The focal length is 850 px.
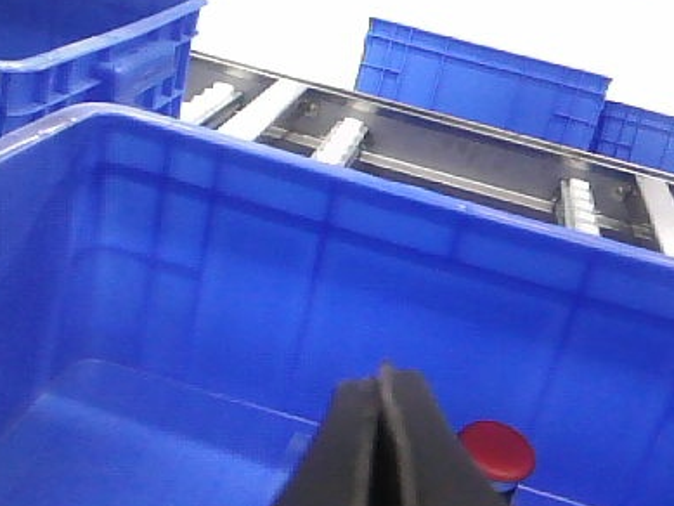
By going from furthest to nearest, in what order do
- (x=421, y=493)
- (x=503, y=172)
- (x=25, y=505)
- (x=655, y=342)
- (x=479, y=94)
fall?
(x=479, y=94), (x=503, y=172), (x=655, y=342), (x=25, y=505), (x=421, y=493)

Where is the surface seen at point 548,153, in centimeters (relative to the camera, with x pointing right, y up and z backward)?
(27.8, 13.1, -110.9)

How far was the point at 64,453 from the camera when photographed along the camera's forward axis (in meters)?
0.451

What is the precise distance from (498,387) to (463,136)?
0.688 metres

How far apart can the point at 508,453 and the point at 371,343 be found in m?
0.102

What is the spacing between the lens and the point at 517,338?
460 millimetres

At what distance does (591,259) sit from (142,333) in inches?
10.18

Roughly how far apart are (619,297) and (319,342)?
165 mm

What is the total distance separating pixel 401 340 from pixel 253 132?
0.517 meters

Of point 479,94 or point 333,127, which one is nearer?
point 333,127

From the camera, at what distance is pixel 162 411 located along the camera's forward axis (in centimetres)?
49.4

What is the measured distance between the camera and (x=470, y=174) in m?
1.132

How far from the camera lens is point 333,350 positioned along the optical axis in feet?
1.594

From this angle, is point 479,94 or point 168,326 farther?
point 479,94

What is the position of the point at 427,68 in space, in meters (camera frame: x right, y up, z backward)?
(0.156, 0.319, -1.455)

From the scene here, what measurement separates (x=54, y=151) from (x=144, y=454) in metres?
0.165

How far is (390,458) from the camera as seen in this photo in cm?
9.3

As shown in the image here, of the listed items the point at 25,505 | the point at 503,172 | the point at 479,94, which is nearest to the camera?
the point at 25,505

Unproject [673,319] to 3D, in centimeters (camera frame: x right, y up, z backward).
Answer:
(17.3, -3.4, -43.9)

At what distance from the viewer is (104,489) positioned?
0.436m

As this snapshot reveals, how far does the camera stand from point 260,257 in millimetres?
472

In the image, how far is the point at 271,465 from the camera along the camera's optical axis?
476 millimetres

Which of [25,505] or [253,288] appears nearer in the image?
[25,505]
